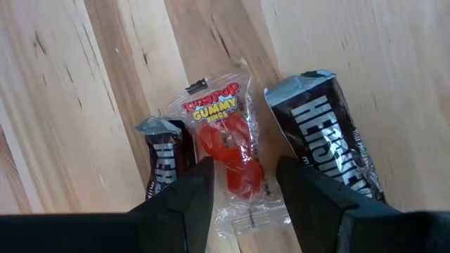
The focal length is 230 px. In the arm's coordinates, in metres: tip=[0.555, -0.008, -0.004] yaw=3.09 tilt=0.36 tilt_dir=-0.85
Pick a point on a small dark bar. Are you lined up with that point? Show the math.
Small dark bar: at (167, 158)
Where the gripper would land: (250, 165)
Offset right in the picture ≈ -0.033 m
Offset up in the picture ≈ 0.005 m
Picture right, in the arm's axes = (cos(yaw), sin(yaw)) = (cos(3.09), sin(3.09)) = (-0.999, 0.052)
Picture up, in the arm's axes = (-sin(yaw), cos(yaw)) = (-0.052, -0.999)
Move = offset right × picture right + offset up × picture up = -0.033 × (-0.999, 0.052) + 0.005 × (-0.052, -0.999) = (0.033, -0.007) m
New position = tip + move = (0.555, -0.008) + (0.033, -0.007) = (0.588, -0.015) m
Distance to move = √(0.033² + (-0.007)²) = 0.034 m
Lined up (within 0.02 m)? 0.034 ≥ 0.02, so no
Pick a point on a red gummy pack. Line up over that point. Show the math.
Red gummy pack: at (228, 152)
Where the gripper would land: (250, 165)
Offset right in the picture ≈ -0.007 m
Offset up in the picture ≈ 0.009 m
Picture right, in the arm's axes = (cos(yaw), sin(yaw)) = (cos(3.09), sin(3.09)) = (-0.999, 0.052)
Picture up, in the arm's axes = (-sin(yaw), cos(yaw)) = (-0.052, -0.999)
Move = offset right × picture right + offset up × picture up = -0.007 × (-0.999, 0.052) + 0.009 × (-0.052, -0.999) = (0.007, -0.009) m
New position = tip + move = (0.555, -0.008) + (0.007, -0.009) = (0.562, -0.017) m
Distance to move = √(0.007² + (-0.009)²) = 0.011 m
Lined up to begin with (within 0.02 m)? 0.011 < 0.02, so yes
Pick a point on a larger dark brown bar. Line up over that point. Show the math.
Larger dark brown bar: at (330, 133)
Where the gripper would land: (250, 165)
Offset right in the picture ≈ 0.032 m
Offset up in the picture ≈ 0.019 m
Picture right, in the arm's axes = (cos(yaw), sin(yaw)) = (cos(3.09), sin(3.09)) = (-0.999, 0.052)
Picture up, in the arm's axes = (-sin(yaw), cos(yaw)) = (-0.052, -0.999)
Move = offset right × picture right + offset up × picture up = 0.032 × (-0.999, 0.052) + 0.019 × (-0.052, -0.999) = (-0.033, -0.017) m
New position = tip + move = (0.555, -0.008) + (-0.033, -0.017) = (0.522, -0.025) m
Distance to move = √((-0.033)² + (-0.017)²) = 0.037 m
Lined up to begin with (within 0.02 m)? 0.037 ≥ 0.02, so no
